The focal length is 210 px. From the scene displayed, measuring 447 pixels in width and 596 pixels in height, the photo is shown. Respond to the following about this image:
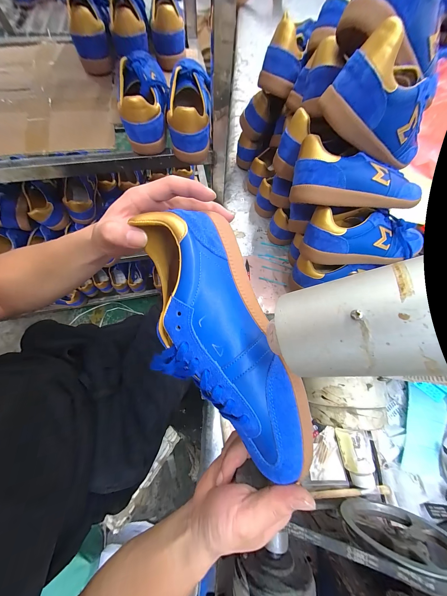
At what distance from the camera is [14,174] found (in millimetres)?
418

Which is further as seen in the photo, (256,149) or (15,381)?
(256,149)

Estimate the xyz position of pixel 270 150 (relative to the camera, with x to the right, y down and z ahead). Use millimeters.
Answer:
(127, -398, 557)

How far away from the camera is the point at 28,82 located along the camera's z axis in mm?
501

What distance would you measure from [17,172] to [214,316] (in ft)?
1.789

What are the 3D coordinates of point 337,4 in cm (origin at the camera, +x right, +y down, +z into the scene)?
(19.4, -49.8, 35.1)

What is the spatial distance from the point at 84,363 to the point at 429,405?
26.99 inches

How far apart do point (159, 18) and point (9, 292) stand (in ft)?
2.208

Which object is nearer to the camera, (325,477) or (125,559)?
(125,559)

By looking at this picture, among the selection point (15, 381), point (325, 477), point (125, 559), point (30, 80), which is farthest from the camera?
point (30, 80)

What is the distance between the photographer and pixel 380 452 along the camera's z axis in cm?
40.1

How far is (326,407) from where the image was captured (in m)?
0.264

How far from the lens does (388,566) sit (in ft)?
0.641

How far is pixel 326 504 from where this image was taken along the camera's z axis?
27.9cm

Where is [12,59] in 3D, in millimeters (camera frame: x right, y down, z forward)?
(-552, -623, 540)

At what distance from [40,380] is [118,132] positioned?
1.728 feet

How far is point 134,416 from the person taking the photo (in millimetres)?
376

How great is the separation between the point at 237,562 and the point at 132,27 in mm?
943

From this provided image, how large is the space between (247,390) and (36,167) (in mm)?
576

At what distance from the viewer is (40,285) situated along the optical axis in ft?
0.981

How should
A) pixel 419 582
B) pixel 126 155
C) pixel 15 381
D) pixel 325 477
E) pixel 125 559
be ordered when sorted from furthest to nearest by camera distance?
pixel 126 155 > pixel 325 477 > pixel 15 381 > pixel 125 559 > pixel 419 582

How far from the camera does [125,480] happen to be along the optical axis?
33.9cm

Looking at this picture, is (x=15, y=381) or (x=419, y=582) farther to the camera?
(x=15, y=381)
